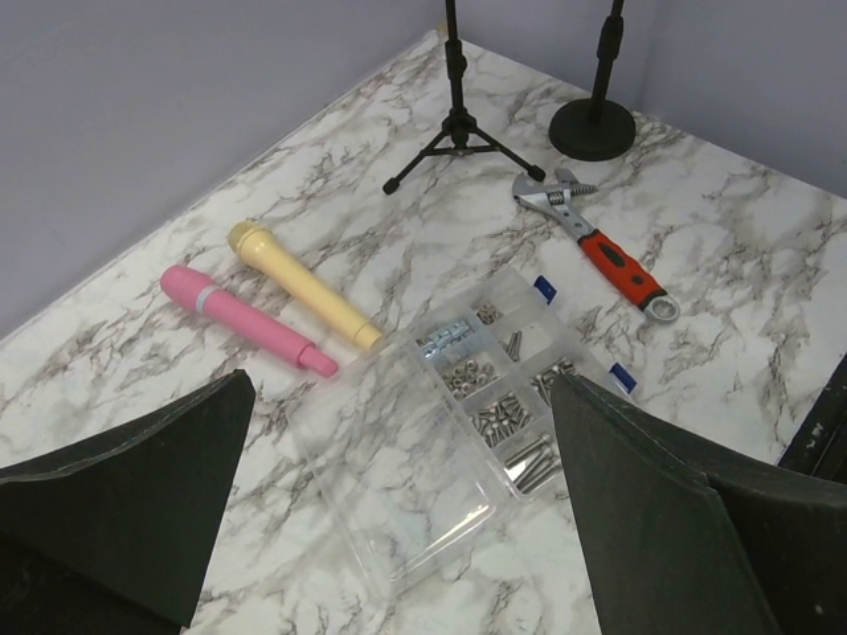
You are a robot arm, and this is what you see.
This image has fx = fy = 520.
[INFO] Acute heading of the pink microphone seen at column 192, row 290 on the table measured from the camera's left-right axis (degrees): 29°
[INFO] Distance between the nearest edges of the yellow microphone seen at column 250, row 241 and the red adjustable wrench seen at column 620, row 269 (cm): 23.3 cm
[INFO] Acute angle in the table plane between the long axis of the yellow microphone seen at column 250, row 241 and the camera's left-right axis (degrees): 44°
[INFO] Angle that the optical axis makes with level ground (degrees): 58°
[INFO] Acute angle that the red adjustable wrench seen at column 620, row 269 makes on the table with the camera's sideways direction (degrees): 56°
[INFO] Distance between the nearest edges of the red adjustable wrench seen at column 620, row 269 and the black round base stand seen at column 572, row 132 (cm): 2.8 cm
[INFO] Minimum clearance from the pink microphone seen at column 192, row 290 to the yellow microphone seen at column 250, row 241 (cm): 2.7 cm
